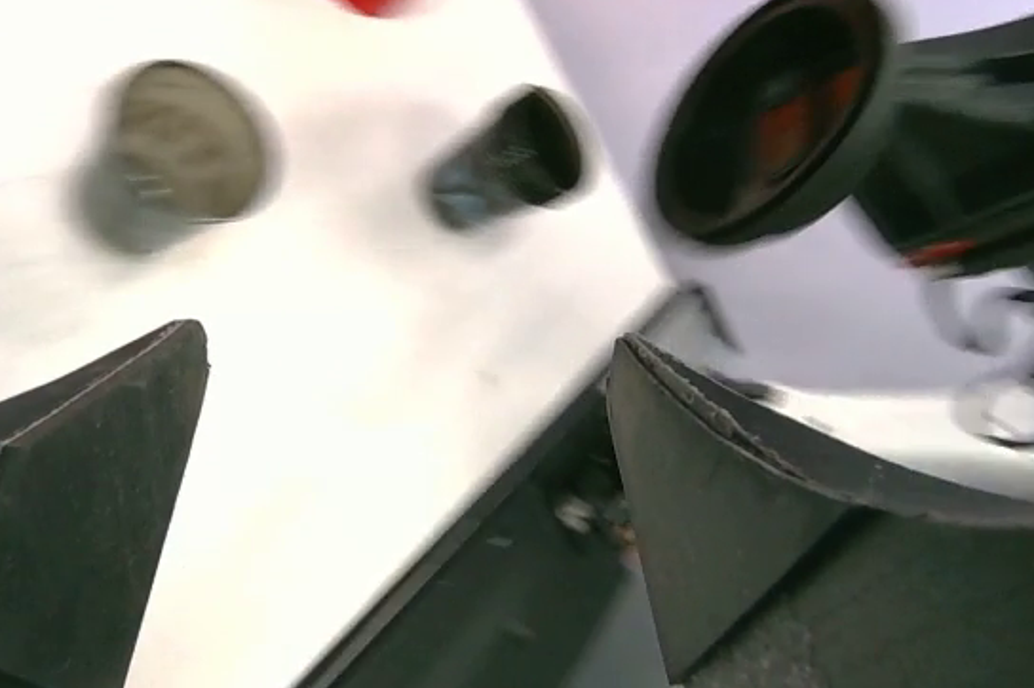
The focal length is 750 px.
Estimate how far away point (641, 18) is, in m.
0.808
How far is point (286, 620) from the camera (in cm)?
42.0
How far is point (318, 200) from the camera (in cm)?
53.4
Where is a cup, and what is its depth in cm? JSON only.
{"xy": [523, 162], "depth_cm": 52.3}
